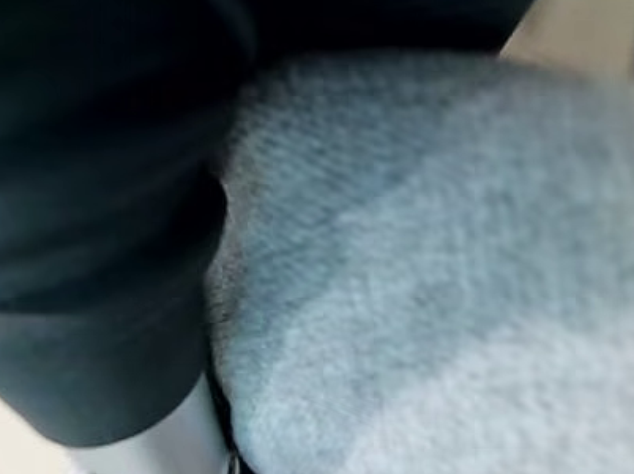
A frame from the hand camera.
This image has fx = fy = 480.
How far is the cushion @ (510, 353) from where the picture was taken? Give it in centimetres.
~6.0 cm
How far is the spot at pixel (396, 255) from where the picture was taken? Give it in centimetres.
~6.3 cm
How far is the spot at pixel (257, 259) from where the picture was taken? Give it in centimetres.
~6.8 cm
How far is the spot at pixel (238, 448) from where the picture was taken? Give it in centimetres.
~7.8 cm
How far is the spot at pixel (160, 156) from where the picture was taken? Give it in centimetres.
~5.0 cm
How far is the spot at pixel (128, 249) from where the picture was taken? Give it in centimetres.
~5.2 cm
